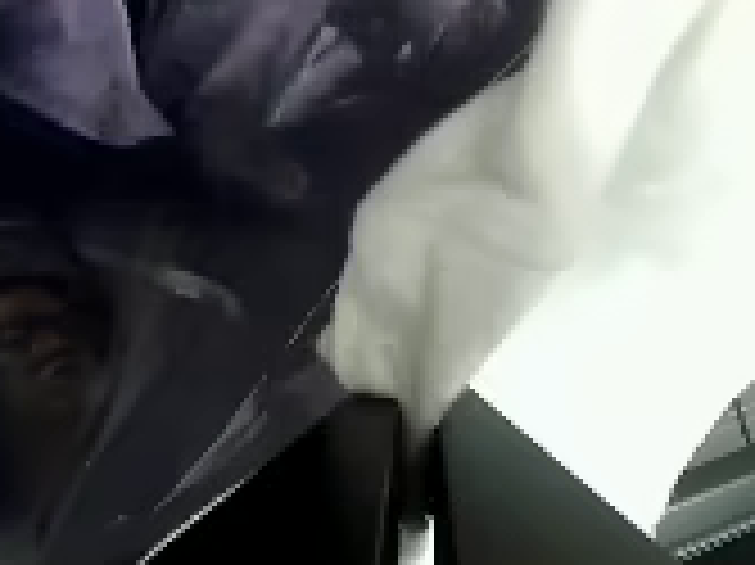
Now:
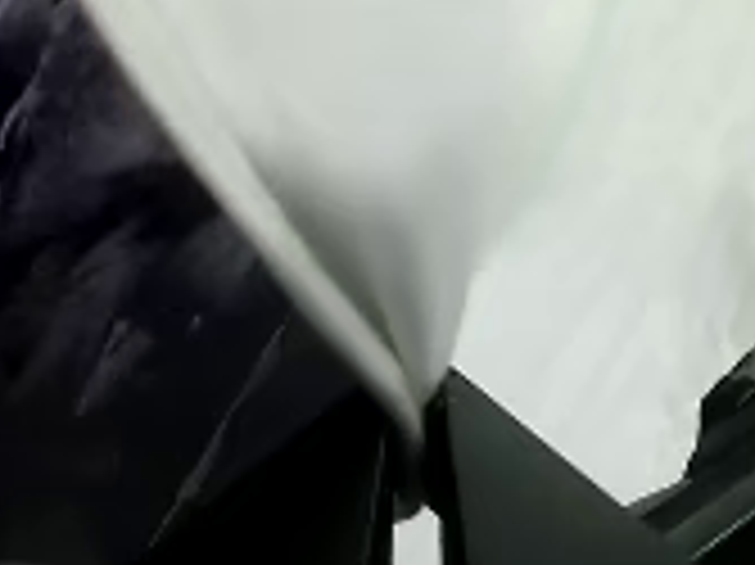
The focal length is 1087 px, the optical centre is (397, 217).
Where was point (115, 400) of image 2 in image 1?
[310, 118]
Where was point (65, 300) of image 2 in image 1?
out of view
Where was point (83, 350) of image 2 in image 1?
[286, 51]
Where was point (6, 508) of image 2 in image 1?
[188, 211]
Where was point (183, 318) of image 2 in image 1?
[392, 42]
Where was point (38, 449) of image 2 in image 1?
[226, 154]
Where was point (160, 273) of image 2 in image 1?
out of view
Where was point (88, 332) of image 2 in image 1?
[293, 30]
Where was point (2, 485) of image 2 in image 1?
[186, 185]
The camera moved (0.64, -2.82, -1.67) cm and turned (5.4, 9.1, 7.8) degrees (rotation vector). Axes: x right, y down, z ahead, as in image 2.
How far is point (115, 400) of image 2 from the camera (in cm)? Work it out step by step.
In image 1: (310, 118)
Lens distortion: small
Corrected for the turn = (310, 118) rotated by (-5.4, -9.1, -7.8) degrees = (128, 244)
Parallax in y = 244 - 400 = -156 px
Pixels from centre = 244 - 217 = 27 px
Depth = (focal length × move down - pixels from centre × move ahead) / parallax = (1087 × (-2.82) - 27 × (-1.67)) / (-156) = (-3065.34 - (-45.09)) / (-156) = -3020.25 / (-156) = 19.4 cm
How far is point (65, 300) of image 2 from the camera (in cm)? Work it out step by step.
In image 1: out of view, so can't triangulate
Depth by eye ≈ 17.5 cm
